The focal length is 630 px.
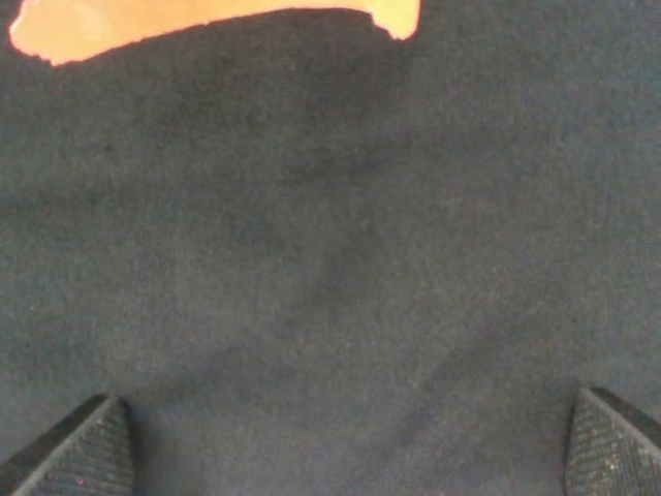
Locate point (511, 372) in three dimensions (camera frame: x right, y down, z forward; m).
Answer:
(0.036, 0.025, 0.128)

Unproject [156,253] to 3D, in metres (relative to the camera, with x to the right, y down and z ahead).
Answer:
(-0.034, 0.001, 0.120)

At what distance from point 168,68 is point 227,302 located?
44 mm

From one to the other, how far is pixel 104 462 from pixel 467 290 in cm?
7.3

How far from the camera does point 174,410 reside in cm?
13.0

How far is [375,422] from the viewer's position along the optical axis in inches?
5.20

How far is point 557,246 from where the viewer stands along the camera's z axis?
0.12 m

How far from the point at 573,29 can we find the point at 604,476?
0.08 meters

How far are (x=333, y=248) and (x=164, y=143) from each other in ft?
0.12

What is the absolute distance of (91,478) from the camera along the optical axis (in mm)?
105

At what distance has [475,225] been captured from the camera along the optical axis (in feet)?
0.39

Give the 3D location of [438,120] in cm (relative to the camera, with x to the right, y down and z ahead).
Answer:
(1.9, -2.3, 11.1)

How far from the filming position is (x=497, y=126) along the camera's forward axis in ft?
0.36

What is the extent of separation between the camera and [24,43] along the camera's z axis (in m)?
0.11

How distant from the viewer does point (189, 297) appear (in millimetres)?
123

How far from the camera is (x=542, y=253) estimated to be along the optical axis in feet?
0.39

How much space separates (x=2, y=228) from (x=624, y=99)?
0.11m

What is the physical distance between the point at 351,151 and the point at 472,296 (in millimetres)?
37
